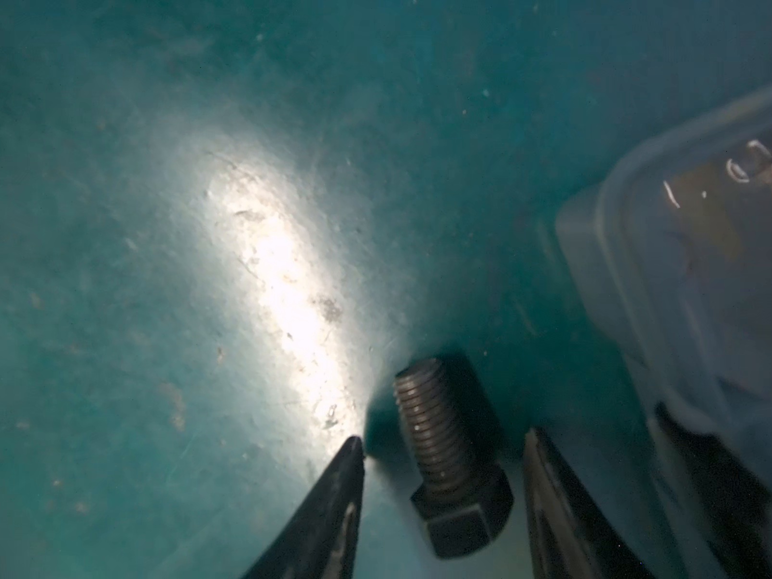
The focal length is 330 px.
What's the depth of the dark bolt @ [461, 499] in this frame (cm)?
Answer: 8.3
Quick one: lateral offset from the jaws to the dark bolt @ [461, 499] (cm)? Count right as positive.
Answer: 0.4
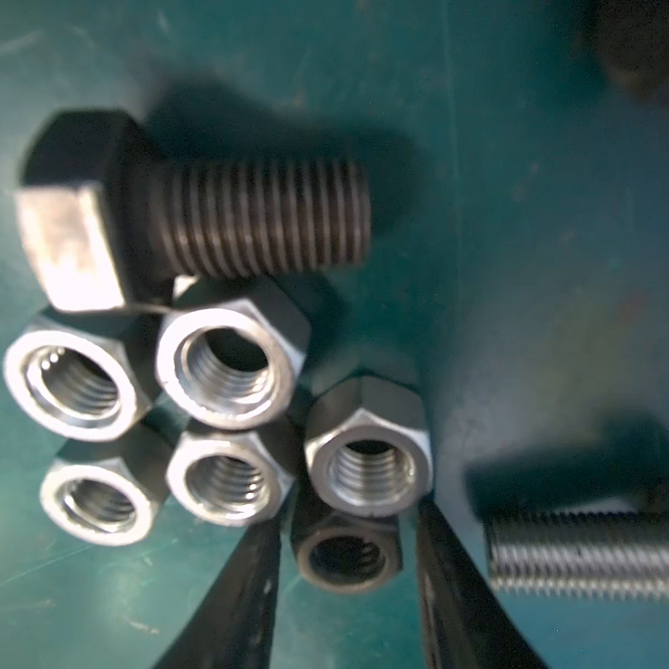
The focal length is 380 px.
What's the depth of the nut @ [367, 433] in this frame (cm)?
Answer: 6.8
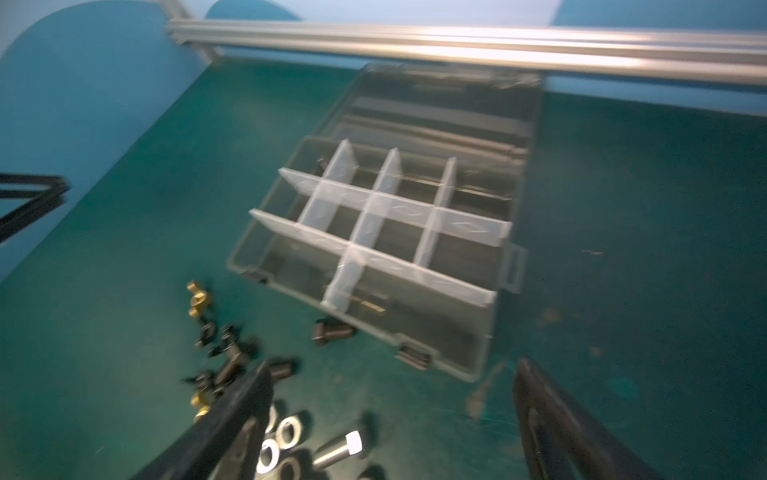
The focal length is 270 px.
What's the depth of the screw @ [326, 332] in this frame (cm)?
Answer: 29.2
